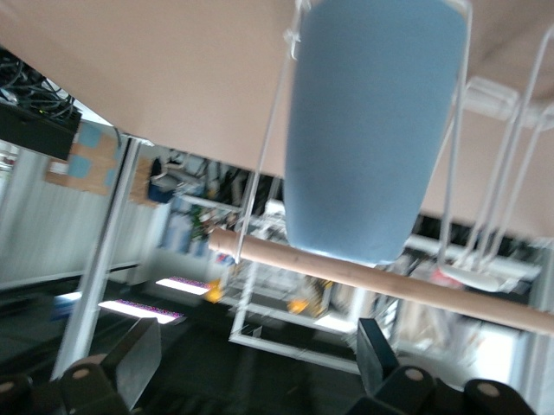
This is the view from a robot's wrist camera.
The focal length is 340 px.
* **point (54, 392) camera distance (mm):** 101
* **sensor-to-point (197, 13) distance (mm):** 278
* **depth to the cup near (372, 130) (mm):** 182
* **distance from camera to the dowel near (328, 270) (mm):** 195
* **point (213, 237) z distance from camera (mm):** 196
